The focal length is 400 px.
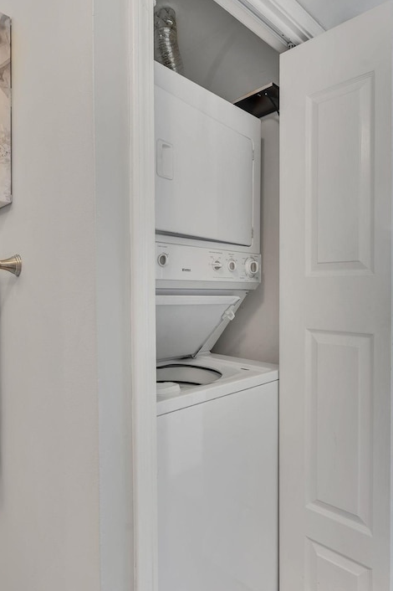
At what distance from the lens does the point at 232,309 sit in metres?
1.68

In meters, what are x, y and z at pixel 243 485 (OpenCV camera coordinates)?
(0.16, 0.63, 1.32)

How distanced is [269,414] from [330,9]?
4.93 feet

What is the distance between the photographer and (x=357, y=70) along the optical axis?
1.26 metres

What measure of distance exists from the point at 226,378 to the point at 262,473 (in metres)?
0.37

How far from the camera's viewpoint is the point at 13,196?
1159 mm

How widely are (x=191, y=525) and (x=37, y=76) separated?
1283 millimetres

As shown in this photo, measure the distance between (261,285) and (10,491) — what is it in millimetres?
1191

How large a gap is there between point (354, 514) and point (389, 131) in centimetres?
123

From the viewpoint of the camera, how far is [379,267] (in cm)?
122

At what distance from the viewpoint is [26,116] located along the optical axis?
110cm

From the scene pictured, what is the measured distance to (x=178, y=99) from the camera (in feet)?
4.17

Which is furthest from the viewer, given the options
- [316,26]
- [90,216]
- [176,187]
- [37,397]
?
[316,26]

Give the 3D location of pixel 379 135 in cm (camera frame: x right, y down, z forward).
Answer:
(57, -50, 122)

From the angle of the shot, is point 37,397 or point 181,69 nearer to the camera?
point 37,397

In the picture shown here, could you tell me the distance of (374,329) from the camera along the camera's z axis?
4.06ft

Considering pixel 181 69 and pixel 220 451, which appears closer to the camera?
pixel 220 451

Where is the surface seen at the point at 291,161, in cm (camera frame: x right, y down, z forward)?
(35, -49, 145)

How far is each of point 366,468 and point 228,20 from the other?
191cm

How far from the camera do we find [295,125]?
1432 millimetres

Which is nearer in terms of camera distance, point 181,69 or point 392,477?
point 392,477

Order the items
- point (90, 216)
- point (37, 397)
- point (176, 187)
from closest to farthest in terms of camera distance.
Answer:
1. point (90, 216)
2. point (37, 397)
3. point (176, 187)

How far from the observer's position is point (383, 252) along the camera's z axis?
3.99ft
